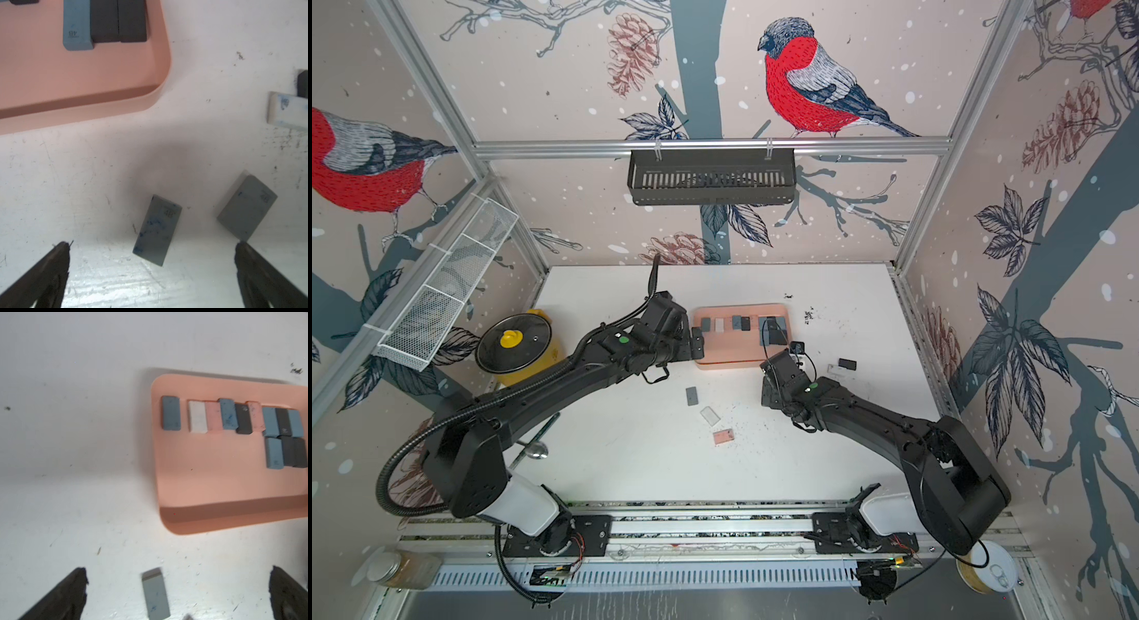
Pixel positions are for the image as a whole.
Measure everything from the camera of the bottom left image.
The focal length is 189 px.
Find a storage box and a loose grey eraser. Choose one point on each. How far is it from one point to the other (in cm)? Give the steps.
Storage box: pixel (229, 492), depth ~ 27.3 cm
Loose grey eraser: pixel (156, 596), depth ~ 21.8 cm
Offset across the image ~ 14.7 cm
Depth offset = 27.3 - 21.8 = 5.5 cm
Total distance = sqrt(offset across the image**2 + depth offset**2) = sqrt(14.7**2 + 5.5**2) = 15.7 cm
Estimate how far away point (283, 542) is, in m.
0.283
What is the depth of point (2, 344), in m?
0.235
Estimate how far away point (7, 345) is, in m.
0.237
